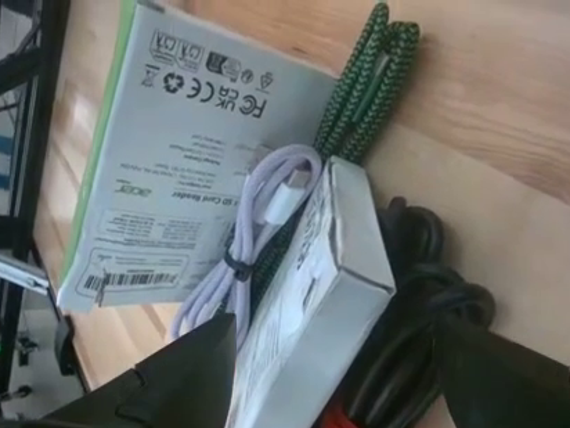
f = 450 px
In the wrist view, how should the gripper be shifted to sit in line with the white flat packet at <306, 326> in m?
0.008 m left; 0.004 m up
